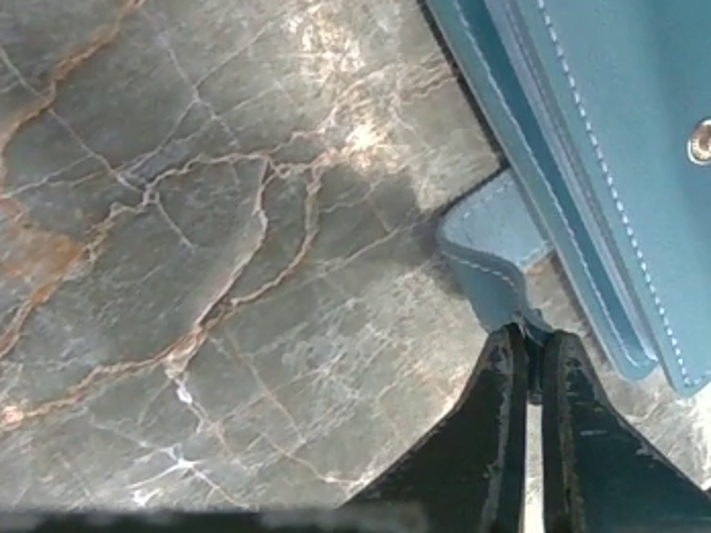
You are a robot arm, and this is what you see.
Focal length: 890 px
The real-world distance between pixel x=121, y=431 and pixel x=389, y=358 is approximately 0.05 metres.
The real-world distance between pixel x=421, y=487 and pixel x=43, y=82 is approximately 0.09 metres.
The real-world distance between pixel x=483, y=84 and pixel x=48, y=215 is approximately 0.07 metres.
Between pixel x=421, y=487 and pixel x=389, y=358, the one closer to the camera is pixel x=421, y=487.
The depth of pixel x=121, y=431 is 0.16 metres.
